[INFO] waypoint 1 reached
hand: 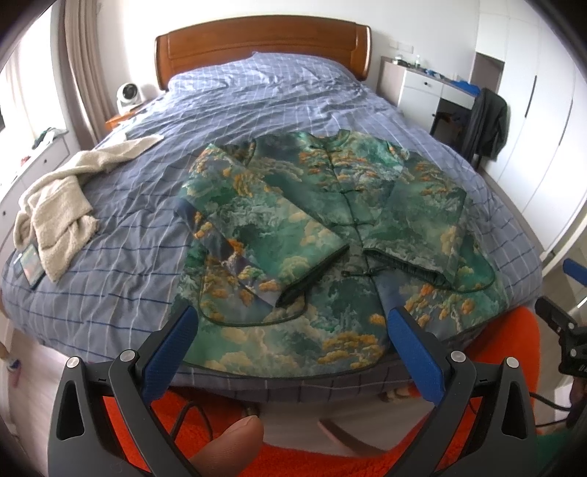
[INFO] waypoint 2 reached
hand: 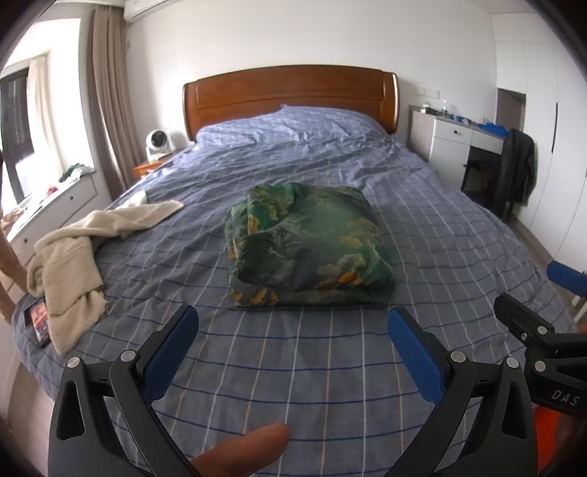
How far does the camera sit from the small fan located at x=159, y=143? 67.9 inches
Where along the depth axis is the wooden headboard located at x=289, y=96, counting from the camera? 59.1 inches
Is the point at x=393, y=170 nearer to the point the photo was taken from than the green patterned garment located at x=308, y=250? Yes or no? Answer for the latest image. No
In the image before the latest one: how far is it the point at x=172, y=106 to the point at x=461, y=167 54.3 inches
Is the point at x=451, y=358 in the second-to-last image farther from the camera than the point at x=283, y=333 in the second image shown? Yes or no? No
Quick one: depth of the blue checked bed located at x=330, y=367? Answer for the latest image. 10.6 inches
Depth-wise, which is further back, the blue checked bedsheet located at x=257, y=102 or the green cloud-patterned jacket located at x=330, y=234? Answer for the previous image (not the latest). The blue checked bedsheet
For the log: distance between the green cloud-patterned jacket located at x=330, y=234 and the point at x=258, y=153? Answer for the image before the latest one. 11.9 inches
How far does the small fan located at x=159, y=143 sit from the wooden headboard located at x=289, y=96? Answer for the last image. 50.5 inches
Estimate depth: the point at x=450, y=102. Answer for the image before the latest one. 54.2 inches
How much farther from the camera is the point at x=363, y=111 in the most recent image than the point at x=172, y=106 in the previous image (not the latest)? 22.8 inches
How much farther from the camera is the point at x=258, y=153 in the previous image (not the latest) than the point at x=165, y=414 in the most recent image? 12.2 inches
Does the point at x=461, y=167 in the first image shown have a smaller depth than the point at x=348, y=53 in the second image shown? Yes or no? Yes
